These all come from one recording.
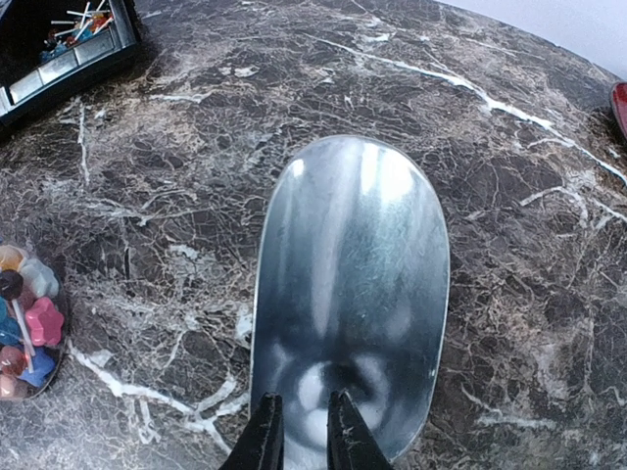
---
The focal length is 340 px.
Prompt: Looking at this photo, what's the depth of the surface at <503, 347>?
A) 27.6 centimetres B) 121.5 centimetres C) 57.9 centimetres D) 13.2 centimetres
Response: D

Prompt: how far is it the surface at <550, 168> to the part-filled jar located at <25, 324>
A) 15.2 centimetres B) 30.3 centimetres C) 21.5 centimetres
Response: B

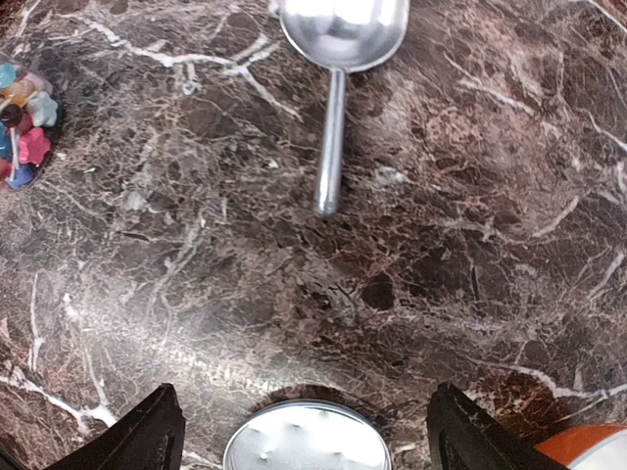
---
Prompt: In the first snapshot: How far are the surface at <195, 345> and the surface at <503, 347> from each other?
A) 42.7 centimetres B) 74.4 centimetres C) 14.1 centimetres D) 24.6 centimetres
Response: C

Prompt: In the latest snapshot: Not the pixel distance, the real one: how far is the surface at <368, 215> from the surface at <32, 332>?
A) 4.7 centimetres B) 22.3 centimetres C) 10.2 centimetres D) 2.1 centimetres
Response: B

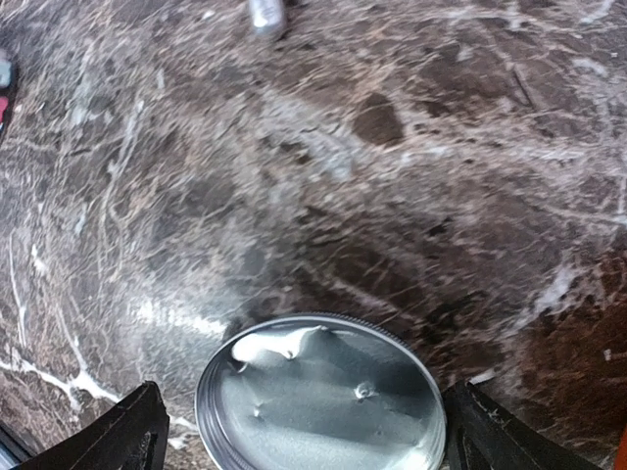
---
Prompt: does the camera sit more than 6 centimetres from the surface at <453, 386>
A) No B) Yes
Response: B

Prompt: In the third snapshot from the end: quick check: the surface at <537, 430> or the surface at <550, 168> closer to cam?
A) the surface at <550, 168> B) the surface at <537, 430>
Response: B

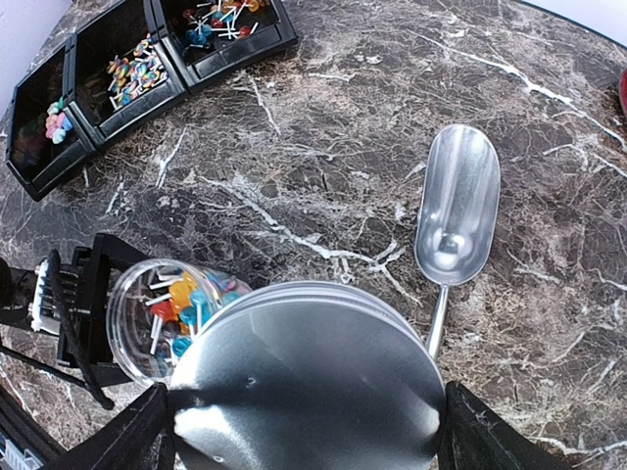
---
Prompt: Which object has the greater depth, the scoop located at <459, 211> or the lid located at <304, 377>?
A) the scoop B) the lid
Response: A

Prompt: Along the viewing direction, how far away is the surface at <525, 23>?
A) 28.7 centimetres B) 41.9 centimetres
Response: A

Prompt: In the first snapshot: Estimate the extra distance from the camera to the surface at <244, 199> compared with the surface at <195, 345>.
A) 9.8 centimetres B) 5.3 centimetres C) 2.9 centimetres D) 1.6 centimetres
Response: C

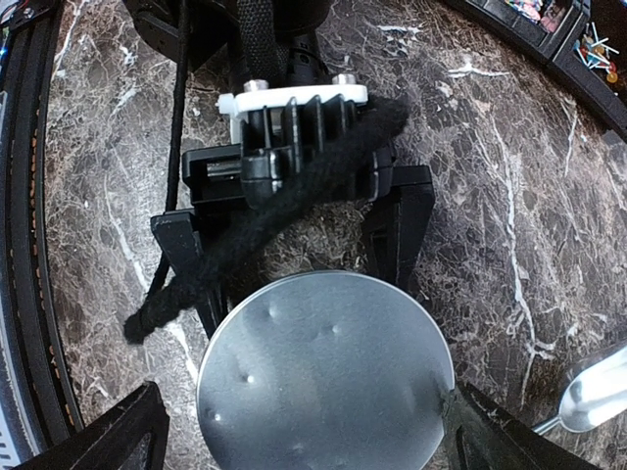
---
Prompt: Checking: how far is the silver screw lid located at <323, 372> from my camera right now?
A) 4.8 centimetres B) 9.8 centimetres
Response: B

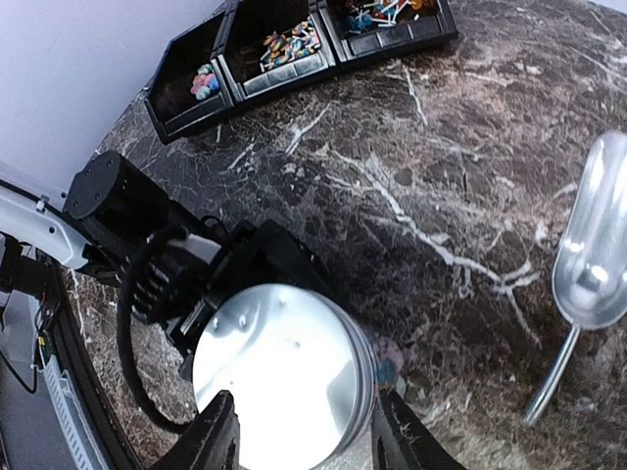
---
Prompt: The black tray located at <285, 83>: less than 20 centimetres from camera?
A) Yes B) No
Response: B

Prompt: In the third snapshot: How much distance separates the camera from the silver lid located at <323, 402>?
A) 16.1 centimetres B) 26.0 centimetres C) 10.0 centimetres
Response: C

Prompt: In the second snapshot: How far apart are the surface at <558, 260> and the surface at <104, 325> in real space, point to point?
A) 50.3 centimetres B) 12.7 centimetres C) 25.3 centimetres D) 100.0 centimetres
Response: C

